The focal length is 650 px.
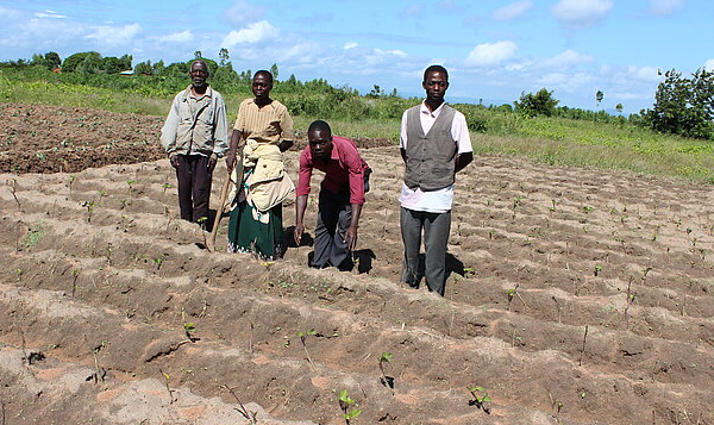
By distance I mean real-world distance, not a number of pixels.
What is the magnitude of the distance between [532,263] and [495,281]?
756 millimetres

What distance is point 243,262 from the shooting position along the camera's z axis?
16.2ft

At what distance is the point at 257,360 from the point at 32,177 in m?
5.95

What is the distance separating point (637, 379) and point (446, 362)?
1.03 m

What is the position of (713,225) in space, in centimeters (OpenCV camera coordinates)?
(454, 17, 855)

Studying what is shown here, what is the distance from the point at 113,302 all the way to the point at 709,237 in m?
6.69

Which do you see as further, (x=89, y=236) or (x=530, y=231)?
(x=530, y=231)

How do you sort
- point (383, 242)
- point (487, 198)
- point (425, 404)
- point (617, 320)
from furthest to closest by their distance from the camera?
point (487, 198) > point (383, 242) > point (617, 320) > point (425, 404)

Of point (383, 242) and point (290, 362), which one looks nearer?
point (290, 362)

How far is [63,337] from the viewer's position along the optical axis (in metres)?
3.84

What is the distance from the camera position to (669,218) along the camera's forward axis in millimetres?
8869

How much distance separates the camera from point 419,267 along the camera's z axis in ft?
18.1

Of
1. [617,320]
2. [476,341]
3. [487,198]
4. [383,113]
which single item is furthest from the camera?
[383,113]

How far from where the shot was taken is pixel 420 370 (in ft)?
12.3

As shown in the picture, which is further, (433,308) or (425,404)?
(433,308)

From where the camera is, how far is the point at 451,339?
3880 millimetres

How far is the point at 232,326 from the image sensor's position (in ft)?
13.7

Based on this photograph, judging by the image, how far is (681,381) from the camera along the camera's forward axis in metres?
3.93

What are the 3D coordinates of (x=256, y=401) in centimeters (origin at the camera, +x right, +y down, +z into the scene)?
(-52, 98, 336)

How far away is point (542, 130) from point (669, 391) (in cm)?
2126

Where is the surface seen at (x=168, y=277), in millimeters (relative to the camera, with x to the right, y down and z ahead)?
(-1351, 469, 4633)

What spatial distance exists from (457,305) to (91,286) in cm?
256

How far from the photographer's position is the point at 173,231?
5.83 metres
